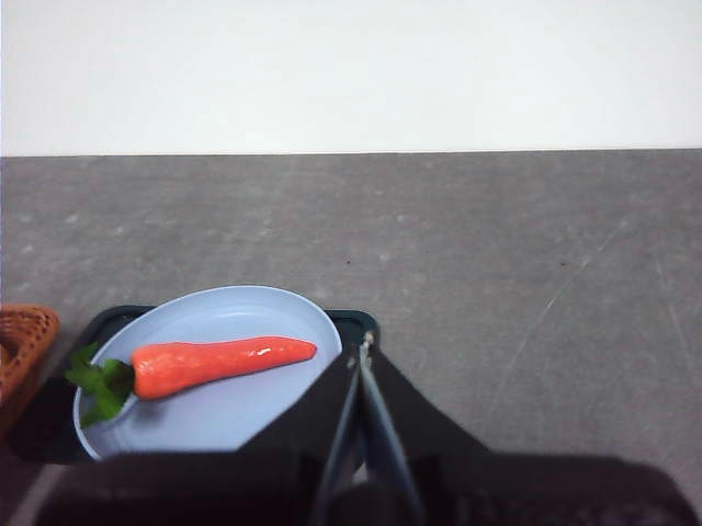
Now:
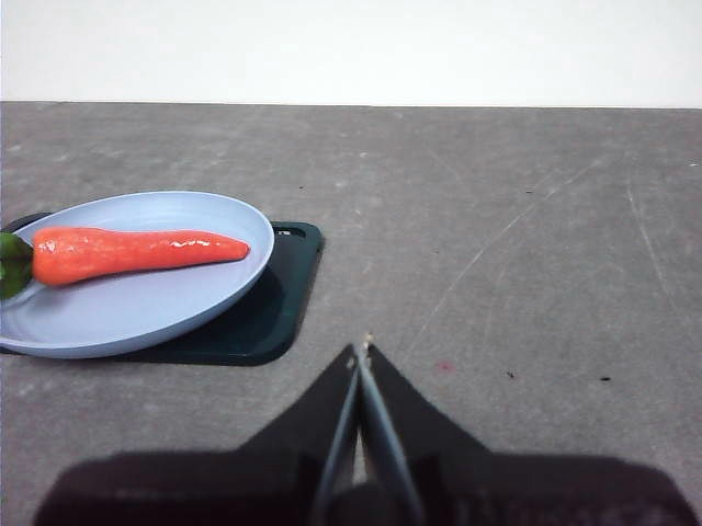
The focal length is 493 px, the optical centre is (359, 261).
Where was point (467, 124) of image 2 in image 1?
[495, 175]
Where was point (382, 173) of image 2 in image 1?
[421, 242]
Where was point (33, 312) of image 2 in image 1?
[137, 426]
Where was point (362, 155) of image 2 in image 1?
[400, 218]
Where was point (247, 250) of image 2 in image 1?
[314, 349]
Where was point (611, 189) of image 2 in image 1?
[640, 258]
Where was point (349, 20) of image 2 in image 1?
[379, 76]
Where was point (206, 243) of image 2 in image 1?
[279, 349]
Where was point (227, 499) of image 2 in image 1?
on the gripper
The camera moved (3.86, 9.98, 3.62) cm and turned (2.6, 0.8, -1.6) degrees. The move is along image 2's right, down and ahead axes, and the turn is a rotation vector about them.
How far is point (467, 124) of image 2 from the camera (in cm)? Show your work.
In image 1: (495, 175)
Lens distortion: small
Without the rotation = (495, 175) rotated by (-2.6, -0.8, 1.6) degrees = (489, 202)
Shift in y = 202 - 124 = 78 px
Pixels from centre = 202 - 261 = -59 px
Depth = (focal length * move down - pixels from centre * move ahead) / shift = (493 * 9.98 - (-59) * 3.62) / 78 = (4920.14 - (-213.58)) / 78 = 5133.72 / 78 = 65.8 cm
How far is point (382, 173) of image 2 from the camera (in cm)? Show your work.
In image 1: (421, 242)
Lens distortion: small
Without the rotation = (421, 242) rotated by (-2.6, -0.8, 1.6) degrees = (414, 266)
Shift in y = 266 - 173 = 93 px
Pixels from centre = 266 - 261 = 5 px
Depth = (focal length * move down - pixels from centre * move ahead) / shift = (493 * 9.98 - 5 * 3.62) / 93 = (4920.14 - 18.1) / 93 = 4902.04 / 93 = 52.7 cm
